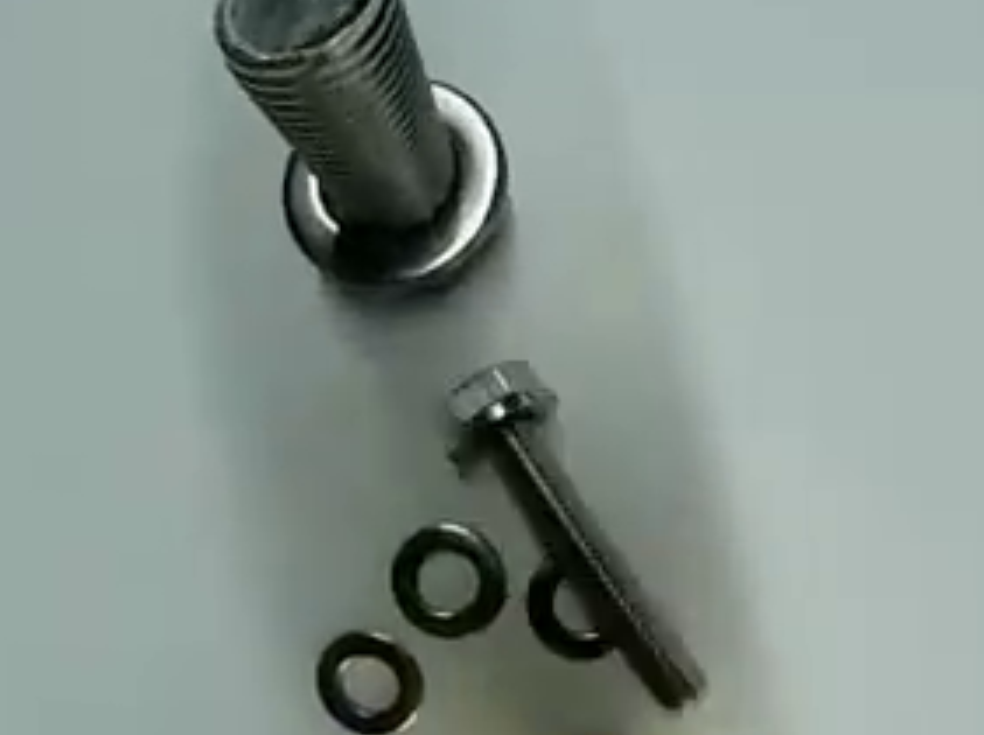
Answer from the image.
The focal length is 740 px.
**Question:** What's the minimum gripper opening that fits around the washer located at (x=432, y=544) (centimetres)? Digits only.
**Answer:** 2.0

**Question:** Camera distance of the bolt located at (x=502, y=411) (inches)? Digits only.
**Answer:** 4.6

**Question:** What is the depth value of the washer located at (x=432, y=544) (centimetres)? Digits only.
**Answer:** 12.2

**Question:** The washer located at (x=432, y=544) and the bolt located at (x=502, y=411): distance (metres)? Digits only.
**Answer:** 0.026

